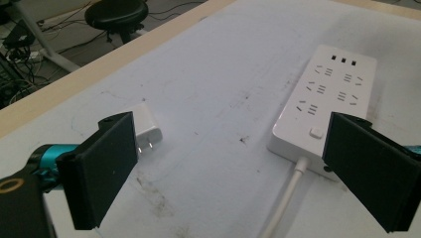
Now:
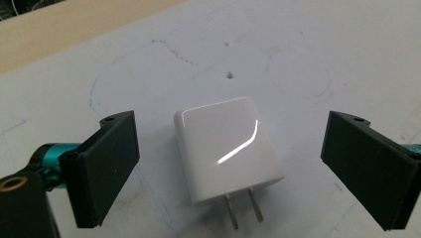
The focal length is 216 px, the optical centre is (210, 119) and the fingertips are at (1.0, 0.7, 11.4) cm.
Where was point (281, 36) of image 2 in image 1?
[171, 74]
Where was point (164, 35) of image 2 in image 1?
[107, 88]
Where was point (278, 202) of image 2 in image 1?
[165, 144]
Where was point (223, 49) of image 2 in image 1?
[140, 88]
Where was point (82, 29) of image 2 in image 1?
[62, 96]
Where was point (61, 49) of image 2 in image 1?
[51, 108]
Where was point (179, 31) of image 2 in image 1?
[115, 84]
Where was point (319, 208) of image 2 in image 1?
[186, 143]
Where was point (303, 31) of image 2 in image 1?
[184, 69]
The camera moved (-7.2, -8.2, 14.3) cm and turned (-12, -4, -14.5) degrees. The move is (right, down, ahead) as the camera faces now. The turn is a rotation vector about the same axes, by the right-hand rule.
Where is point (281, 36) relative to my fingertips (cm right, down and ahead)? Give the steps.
Match in image 1: (171, 74)
Lens distortion: small
With the camera's turn undone = (171, 74) rotated by (12, 4, 14.5) degrees = (203, 18)
Disparity in x = 203 - 281 = -78 px
Pixels from centre = 203 - 210 = -7 px
Depth = (focal length · move right - pixels from centre · move ahead) / disparity = (216 · (-7.2) - (-7) · 14.3) / (-78) = (-1555.2 - (-100.1)) / (-78) = -1455.1 / (-78) = 18.7 cm
Right of the camera = (x - centre x) · depth / focal length = (281 - 210) · 18.7 / 216 = 6.1 cm
Down from the camera = (y - centre y) · depth / focal length = (36 - 119) · 18.7 / 216 = -7.2 cm
From the fingertips = (right, down, depth) - fingertips = (6.1, -7.2, 18.7) - (1.0, 0.7, 11.4) = (5.1, -7.9, 7.3) cm
Is that point where the fingertips would close? no
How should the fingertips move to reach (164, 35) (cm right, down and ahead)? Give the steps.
Match in image 1: (107, 88)
Lens distortion: small
With the camera's turn undone = (107, 88) rotated by (12, 4, 14.5) degrees = (136, 17)
Disparity in x = 136 - 164 = -28 px
Pixels from centre = 136 - 210 = -74 px
Depth = (focal length · move right - pixels from centre · move ahead) / disparity = (216 · (-7.2) - (-74) · 14.3) / (-28) = (-1555.2 - (-1058.2)) / (-28) = -497 / (-28) = 17.8 cm
Right of the camera = (x - centre x) · depth / focal length = (164 - 210) · 17.8 / 216 = -3.8 cm
Down from the camera = (y - centre y) · depth / focal length = (35 - 119) · 17.8 / 216 = -6.9 cm
From the fingertips = (right, down, depth) - fingertips = (-3.8, -6.9, 17.8) - (1.0, 0.7, 11.4) = (-4.8, -7.6, 6.4) cm
Is that point where the fingertips would close? no
